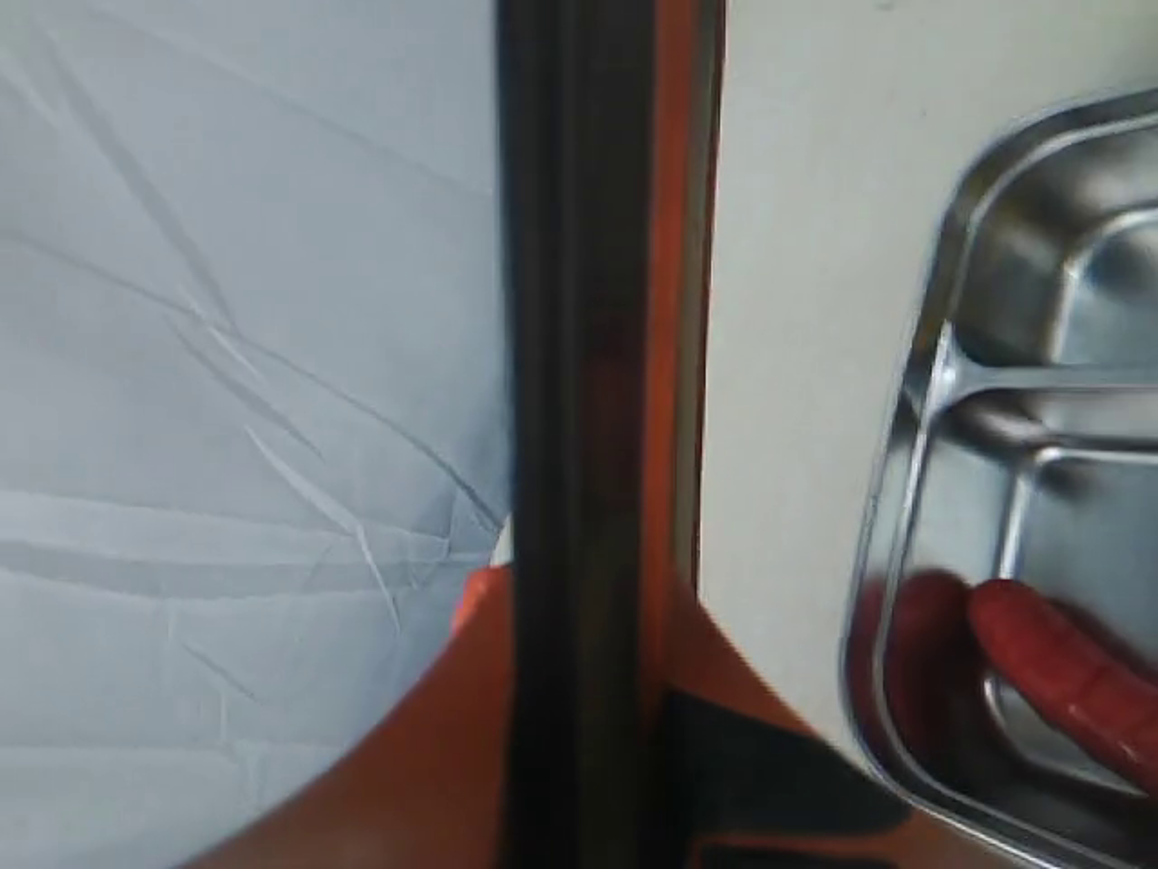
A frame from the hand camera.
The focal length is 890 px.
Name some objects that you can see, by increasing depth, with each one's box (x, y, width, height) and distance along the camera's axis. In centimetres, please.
red sausage: [968, 579, 190, 219], 25.9 cm
metal divided tray: [845, 91, 313, 778], 30.2 cm
light blue cloth: [0, 0, 510, 869], 56.4 cm

